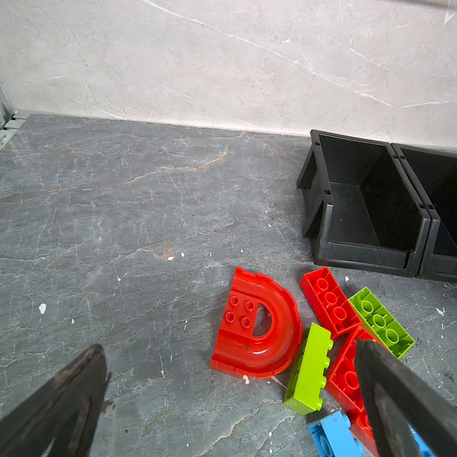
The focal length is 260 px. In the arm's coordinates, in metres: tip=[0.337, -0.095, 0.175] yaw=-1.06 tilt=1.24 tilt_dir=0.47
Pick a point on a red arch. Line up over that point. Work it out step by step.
Red arch: pixel (258, 328)
Where the gripper would land: (210, 430)
Offset right in the image ≈ 0.044 m
Offset up in the image ≈ 0.076 m
Image right, in the arm's axes = (cos(yaw), sin(yaw)) = (cos(-1.06), sin(-1.06)) = (0.489, -0.872)
Image up, in the arm's axes = (-sin(yaw), cos(yaw)) = (0.872, 0.489)
Move = offset right · image right + offset up · image up = 0.044 · (0.489, -0.872) + 0.076 · (0.872, 0.489) = (0.088, -0.001) m
New position = tip + move = (0.337, -0.095) + (0.088, -0.001) = (0.425, -0.096) m
Distance to move = √(0.088² + (-0.001)²) = 0.088 m
Lined up before the move (within 0.02 m)? 0.088 ≥ 0.02, so no
